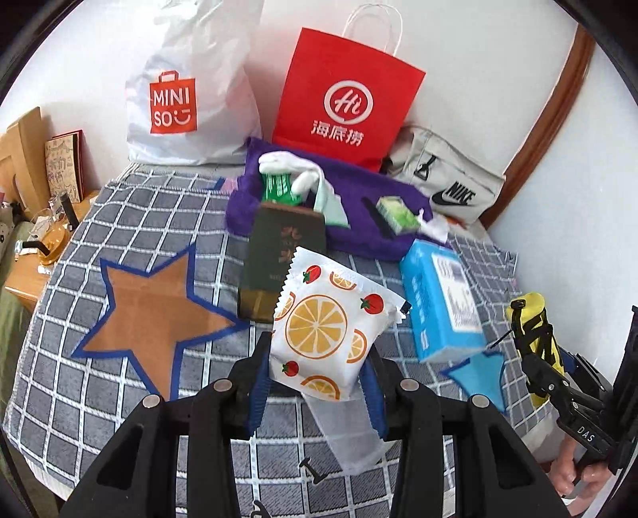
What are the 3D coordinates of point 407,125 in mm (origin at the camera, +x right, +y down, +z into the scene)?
(195, -320, 419)

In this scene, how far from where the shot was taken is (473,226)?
578 mm

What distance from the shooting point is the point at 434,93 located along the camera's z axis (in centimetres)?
40.4

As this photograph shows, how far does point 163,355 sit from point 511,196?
94.6 centimetres

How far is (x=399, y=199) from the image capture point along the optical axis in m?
0.426

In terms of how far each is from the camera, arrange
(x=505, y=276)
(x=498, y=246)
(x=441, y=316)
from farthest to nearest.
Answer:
(x=498, y=246)
(x=505, y=276)
(x=441, y=316)

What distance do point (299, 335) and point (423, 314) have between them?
8.96 inches

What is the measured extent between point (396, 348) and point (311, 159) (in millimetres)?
352

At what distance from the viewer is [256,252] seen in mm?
219

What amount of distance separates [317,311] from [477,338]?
0.837ft

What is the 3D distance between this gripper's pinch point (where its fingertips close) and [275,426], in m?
0.118

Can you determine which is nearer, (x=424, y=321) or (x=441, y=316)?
(x=441, y=316)

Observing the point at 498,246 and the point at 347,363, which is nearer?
the point at 347,363

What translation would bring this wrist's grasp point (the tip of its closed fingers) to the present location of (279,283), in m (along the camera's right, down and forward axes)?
(-0.030, -0.030, 0.075)

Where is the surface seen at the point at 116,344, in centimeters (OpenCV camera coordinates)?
(-19.4, 6.6, 17.5)

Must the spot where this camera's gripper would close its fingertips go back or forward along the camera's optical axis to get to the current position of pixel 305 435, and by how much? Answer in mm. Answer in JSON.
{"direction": "forward", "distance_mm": 58}

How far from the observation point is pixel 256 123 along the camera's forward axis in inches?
14.29

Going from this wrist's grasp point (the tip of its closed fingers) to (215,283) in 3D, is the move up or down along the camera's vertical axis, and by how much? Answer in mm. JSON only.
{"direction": "up", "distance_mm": 28}

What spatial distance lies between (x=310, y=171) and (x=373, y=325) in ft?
0.909

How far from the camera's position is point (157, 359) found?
185mm

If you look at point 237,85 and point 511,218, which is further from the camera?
point 511,218

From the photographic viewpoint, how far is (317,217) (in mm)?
273

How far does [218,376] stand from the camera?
19.8 centimetres

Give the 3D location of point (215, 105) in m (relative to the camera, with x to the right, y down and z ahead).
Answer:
(-0.138, -0.239, 0.260)

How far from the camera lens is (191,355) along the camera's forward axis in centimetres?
20.0

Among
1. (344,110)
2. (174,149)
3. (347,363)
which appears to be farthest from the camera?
(344,110)

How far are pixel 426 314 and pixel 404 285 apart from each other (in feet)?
0.233
